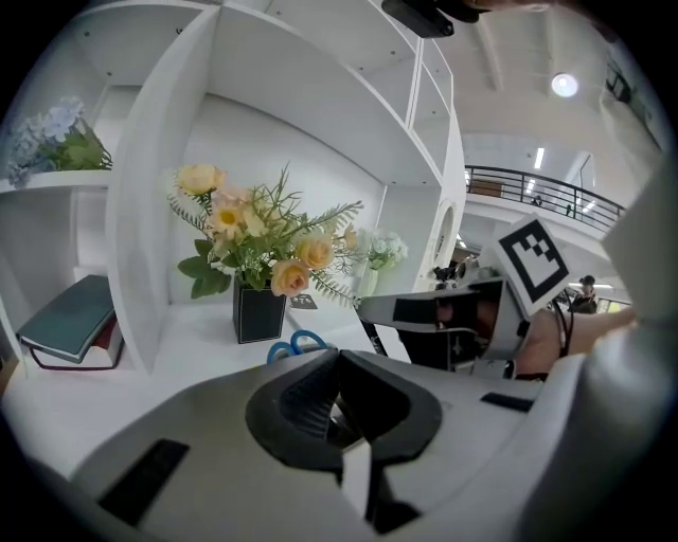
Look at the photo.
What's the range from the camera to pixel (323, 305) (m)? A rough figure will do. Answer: About 0.49 m
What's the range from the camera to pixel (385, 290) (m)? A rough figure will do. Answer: About 0.65 m
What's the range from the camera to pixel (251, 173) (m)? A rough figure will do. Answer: About 0.34 m
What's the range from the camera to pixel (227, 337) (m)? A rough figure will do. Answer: About 0.27 m
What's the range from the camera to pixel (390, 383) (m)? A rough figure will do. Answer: About 0.06 m
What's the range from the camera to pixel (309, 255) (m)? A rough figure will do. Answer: About 0.14 m
